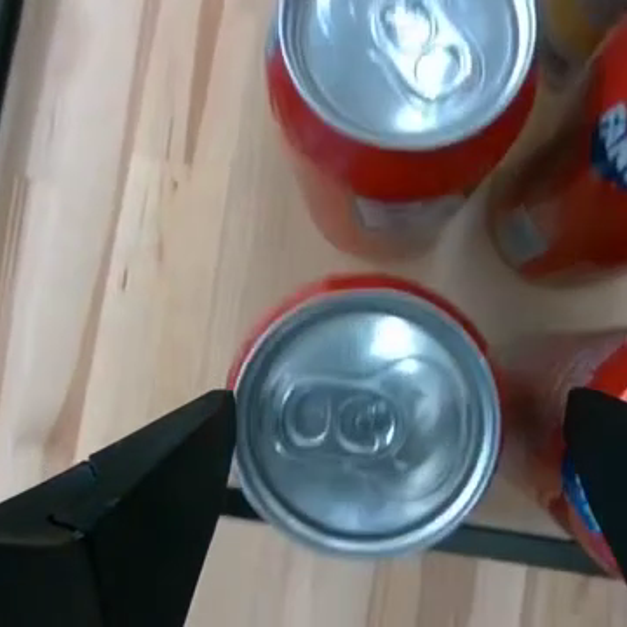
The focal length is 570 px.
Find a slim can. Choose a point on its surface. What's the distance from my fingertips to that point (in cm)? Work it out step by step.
Where the fingertips would meet: at (407, 416), depth ≈ 11.0 cm
Slim can: at (399, 75), depth ≈ 11.6 cm
Ahead = object depth - fingertip depth = 11.6 - 11.0 = 0.6 cm
Right of the fingertips ≈ -0.1 cm
Down from the fingertips ≈ -6.9 cm
Total distance = sqrt(ahead^2 + right^2 + down^2) = sqrt(0.6^2 + (-0.1)^2 + (-6.9)^2) = 6.9 cm
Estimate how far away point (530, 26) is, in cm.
11.7
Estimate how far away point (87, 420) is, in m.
0.379
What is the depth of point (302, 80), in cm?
11.8
